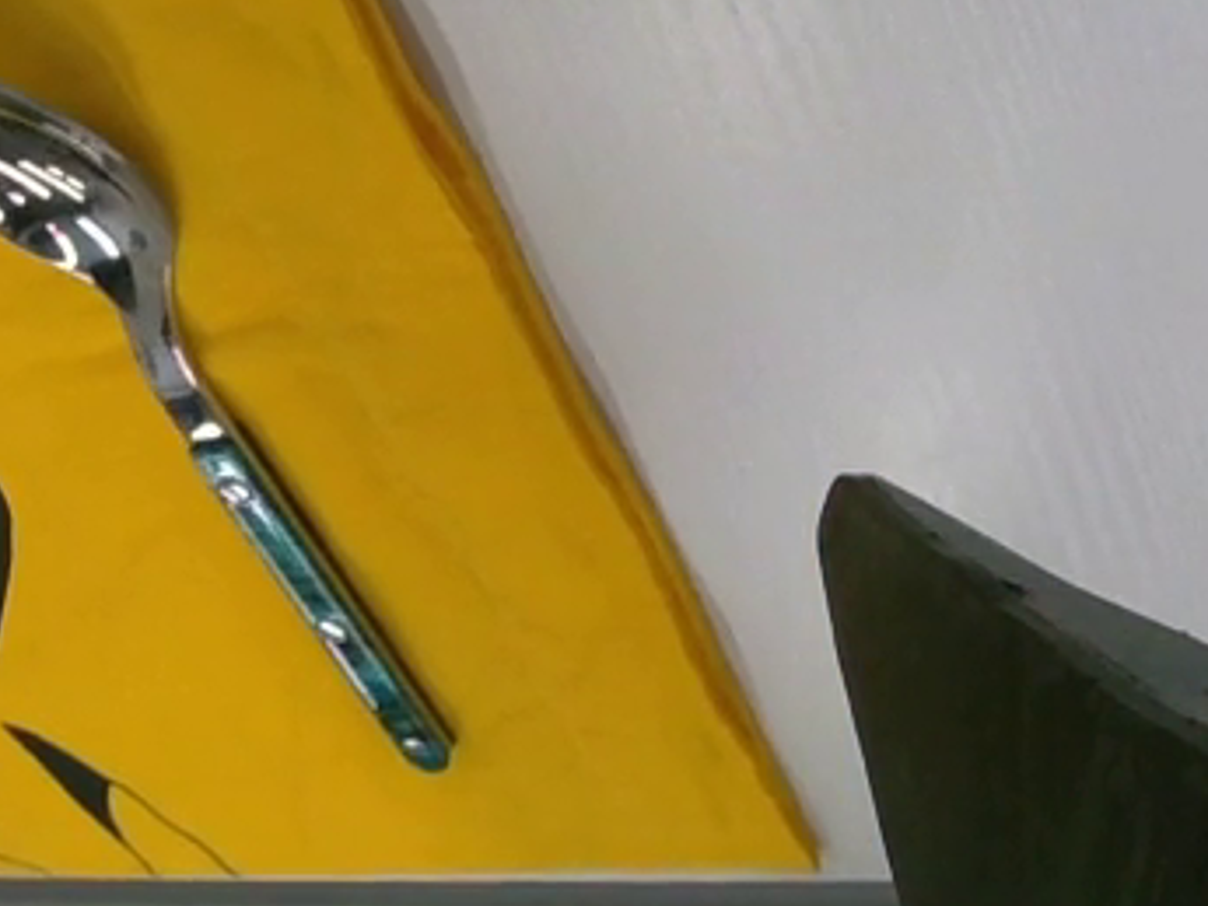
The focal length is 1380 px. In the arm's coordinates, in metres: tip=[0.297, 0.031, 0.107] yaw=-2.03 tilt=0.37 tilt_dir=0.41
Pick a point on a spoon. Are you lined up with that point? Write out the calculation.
Spoon: at (19, 169)
Where the gripper would land: (581, 100)
Error right in the picture ≈ -0.092 m
Error up in the picture ≈ -0.017 m
Picture right, in the arm's axes = (cos(yaw), sin(yaw)) = (cos(-2.03), sin(-2.03)) = (-0.443, -0.896)
Picture up, in the arm's axes = (-sin(yaw), cos(yaw)) = (0.896, -0.443)
Move = error right × picture right + error up × picture up = -0.092 × (-0.443, -0.896) + (-0.017) × (0.896, -0.443) = (0.026, 0.090) m
New position = tip + move = (0.297, 0.031) + (0.026, 0.090) = (0.323, 0.121) m
Length of the move = √(0.026² + 0.090²) = 0.094 m
Lined up (within 0.02 m)? 0.094 ≥ 0.02, so no
